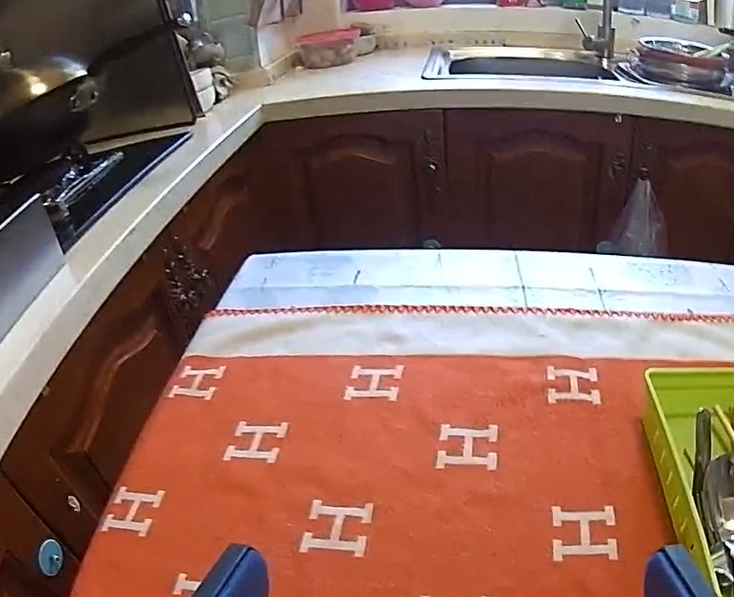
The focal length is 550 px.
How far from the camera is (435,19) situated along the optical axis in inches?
54.99

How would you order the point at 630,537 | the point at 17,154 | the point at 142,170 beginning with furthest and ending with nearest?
the point at 142,170, the point at 17,154, the point at 630,537

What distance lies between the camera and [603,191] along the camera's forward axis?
3.403 ft

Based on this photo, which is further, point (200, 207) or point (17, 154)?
point (200, 207)

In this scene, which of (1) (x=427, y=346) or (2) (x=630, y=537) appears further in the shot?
(1) (x=427, y=346)

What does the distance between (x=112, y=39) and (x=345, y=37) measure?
1.927 feet

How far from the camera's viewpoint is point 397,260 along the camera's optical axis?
661mm

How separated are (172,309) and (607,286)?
56.6 cm

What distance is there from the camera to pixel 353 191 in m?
1.12

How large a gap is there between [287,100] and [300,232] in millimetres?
292

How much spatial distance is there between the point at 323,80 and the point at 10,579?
106.9 cm

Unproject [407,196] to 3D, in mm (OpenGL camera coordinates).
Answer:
(78, 208, -1104)

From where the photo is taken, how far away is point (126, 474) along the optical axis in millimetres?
432

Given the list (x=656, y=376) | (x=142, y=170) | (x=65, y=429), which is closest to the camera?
(x=656, y=376)

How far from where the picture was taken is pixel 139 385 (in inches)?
25.90

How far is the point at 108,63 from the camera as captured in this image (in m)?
0.65

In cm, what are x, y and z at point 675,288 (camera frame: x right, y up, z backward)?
(35.0, 2.2, -56.5)

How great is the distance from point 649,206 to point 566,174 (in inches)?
7.20

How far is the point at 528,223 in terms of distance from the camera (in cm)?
110.1

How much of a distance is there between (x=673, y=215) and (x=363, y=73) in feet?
2.40

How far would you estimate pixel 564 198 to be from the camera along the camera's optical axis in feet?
3.47

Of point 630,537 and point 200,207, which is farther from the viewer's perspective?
point 200,207

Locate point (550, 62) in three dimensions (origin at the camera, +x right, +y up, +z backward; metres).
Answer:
(0.419, 0.596, -1.217)
